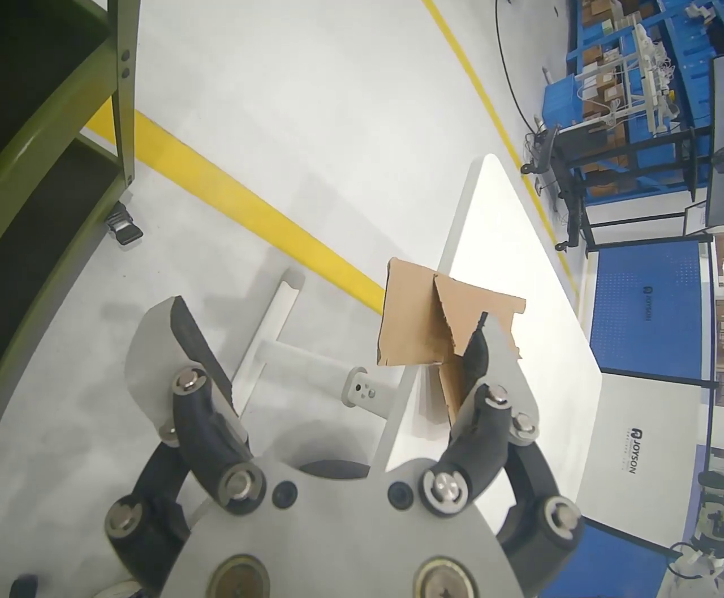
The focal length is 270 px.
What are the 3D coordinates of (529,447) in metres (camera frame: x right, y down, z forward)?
(0.054, 0.042, 0.077)

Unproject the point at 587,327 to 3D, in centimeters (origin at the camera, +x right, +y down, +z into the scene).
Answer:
(275.4, 26.5, 294.9)

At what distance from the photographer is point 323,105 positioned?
34.28 inches

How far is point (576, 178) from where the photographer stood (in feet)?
7.342

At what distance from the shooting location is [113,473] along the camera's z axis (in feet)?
1.769

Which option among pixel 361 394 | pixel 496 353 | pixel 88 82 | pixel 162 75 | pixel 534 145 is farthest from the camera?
pixel 534 145

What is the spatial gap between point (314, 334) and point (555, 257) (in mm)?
2637

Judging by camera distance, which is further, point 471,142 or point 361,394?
point 471,142

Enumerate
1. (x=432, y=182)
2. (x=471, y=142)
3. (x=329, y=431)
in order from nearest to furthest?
(x=329, y=431) → (x=432, y=182) → (x=471, y=142)

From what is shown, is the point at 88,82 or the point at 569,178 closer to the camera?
the point at 88,82

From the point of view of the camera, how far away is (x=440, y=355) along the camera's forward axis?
8.71 inches

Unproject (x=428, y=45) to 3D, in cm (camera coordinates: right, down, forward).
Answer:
(39.2, -122.8, 121.2)

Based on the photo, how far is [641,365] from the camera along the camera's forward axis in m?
2.455

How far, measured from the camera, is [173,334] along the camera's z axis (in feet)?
0.292

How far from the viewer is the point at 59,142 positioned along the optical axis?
0.193 metres

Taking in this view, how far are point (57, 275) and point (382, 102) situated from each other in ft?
3.778

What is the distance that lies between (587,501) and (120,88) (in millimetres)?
3857

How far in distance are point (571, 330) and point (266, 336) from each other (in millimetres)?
717

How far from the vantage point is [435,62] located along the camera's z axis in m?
1.249

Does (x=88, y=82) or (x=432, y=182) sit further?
(x=432, y=182)

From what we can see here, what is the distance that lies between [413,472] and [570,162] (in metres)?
2.909

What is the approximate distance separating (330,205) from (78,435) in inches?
34.13

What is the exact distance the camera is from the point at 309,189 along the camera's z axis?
0.852 meters
